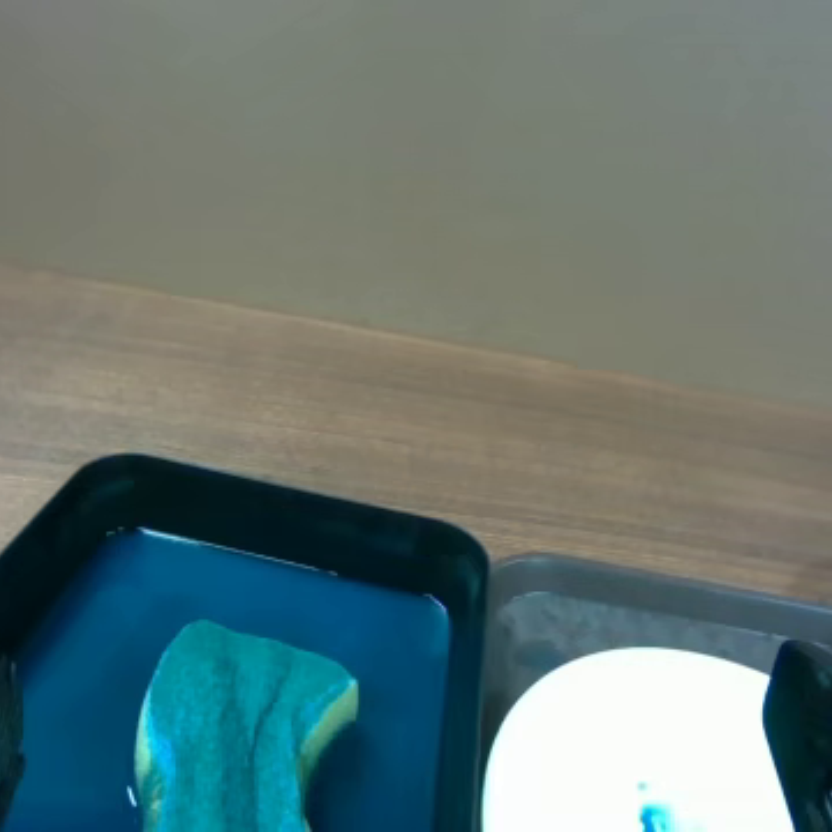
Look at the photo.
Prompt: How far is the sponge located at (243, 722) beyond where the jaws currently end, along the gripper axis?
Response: ~104 mm

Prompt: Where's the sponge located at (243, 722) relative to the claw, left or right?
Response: left

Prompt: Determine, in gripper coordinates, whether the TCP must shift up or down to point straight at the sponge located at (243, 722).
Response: down

